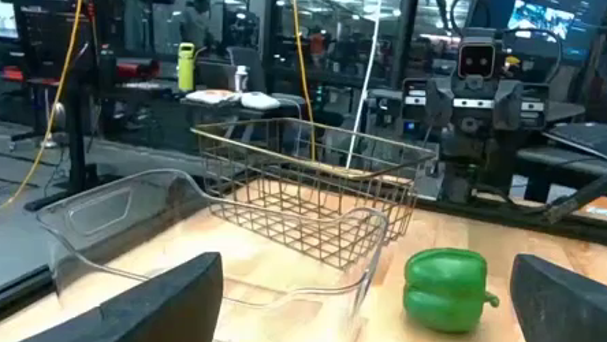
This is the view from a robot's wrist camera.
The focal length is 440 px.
Query: What distance is pixel (7,260) from the camera at?
Result: 206 centimetres
Query: What distance is pixel (537,30) from the camera at?
Result: 118 centimetres
Query: What distance is pixel (294,322) from the camera at?
Result: 41 centimetres
Query: What distance is pixel (40,134) from the camera at?
Result: 373 centimetres
Query: What distance is pixel (323,45) from the camera at?
Result: 369 centimetres
Query: What distance is pixel (331,324) from the camera at?
Result: 41 centimetres
Query: Tell me the distance from the viewpoint to pixel (28,127).
Result: 393 centimetres
